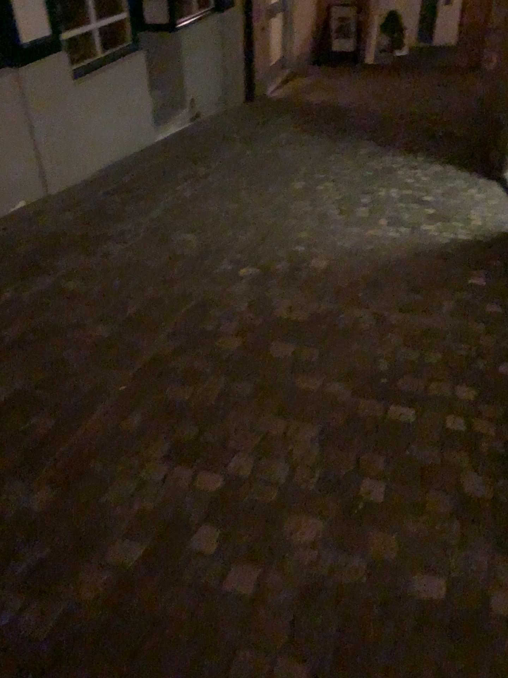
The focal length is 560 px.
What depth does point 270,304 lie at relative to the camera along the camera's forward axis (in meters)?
2.63

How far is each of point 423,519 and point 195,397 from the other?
2.84ft

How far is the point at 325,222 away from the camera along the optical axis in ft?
11.9

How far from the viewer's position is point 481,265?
3.11 metres

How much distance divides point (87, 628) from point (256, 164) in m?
4.07

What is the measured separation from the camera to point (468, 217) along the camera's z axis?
383 cm

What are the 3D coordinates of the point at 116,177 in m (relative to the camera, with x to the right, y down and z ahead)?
(-1.04, -1.17, 4.28)

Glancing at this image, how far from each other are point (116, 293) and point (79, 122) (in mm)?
1928

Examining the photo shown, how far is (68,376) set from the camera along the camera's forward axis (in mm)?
2092

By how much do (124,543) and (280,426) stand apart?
0.64 m

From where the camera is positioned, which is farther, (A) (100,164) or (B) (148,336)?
(A) (100,164)

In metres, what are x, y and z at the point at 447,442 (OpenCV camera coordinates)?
(0.63, 0.36, 1.82)

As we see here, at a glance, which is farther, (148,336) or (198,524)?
(148,336)

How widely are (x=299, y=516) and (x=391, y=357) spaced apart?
36.8 inches

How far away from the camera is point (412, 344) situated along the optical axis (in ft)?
7.76

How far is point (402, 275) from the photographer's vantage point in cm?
296

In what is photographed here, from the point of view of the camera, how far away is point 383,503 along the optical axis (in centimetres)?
159

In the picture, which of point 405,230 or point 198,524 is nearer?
point 198,524

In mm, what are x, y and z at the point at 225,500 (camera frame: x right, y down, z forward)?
(-79, 479, 1594)

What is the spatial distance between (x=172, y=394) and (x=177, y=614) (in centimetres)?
86

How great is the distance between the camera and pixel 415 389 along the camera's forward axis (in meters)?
2.08

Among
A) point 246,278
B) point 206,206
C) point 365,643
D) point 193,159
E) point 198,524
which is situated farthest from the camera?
point 193,159

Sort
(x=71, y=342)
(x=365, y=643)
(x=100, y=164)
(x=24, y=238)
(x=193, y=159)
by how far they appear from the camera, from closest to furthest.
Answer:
(x=365, y=643), (x=71, y=342), (x=24, y=238), (x=100, y=164), (x=193, y=159)
